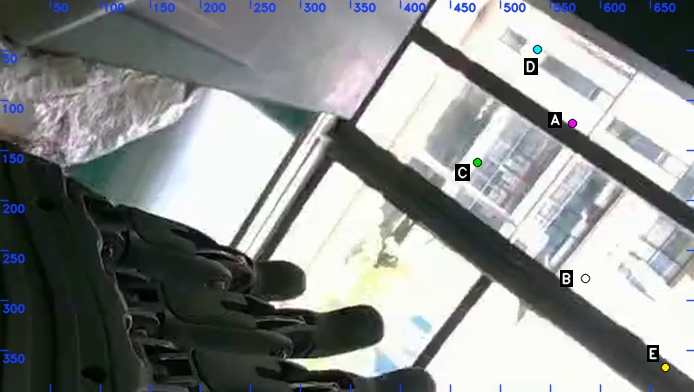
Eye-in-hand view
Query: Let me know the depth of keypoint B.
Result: 2.67m
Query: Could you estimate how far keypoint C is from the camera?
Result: 2.80m
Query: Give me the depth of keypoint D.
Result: 2.70m
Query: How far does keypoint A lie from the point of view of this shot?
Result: 2.67m
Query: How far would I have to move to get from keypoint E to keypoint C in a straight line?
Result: 1.23m
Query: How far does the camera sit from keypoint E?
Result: 2.56m
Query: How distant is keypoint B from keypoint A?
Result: 0.72m
